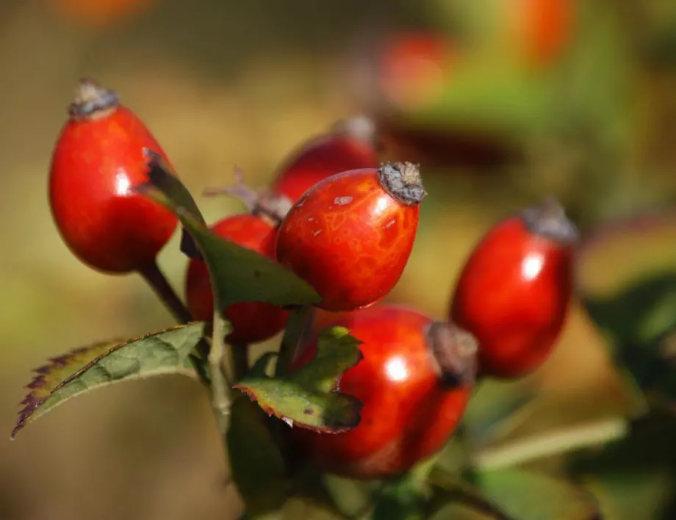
closer one? the green leaf @ (109, 367) / the surface at (501, 324)
1. the surface at (501, 324)
2. the green leaf @ (109, 367)
2
How far into the scene is the glossy red fruit @ (106, 184), counting from the camera?
1. 2.7 in
2. 9.2 in
3. 1.4 in
4. 5.0 in
4
Distance between the surface at (396, 410) and the glossy red fruit @ (106, 184) please
1. 1.0 in
2. 1.5 in
3. 0.6 in
4. 2.4 in
2
how far away is the surface at (396, 410) from the camera in this shot
1. 5.2 in
2. 2.7 in
1
What's the depth of the surface at (128, 365) in this frame?
1. 2.4 in
2. 1.3 in
3. 4.6 in
4. 0.7 in
3
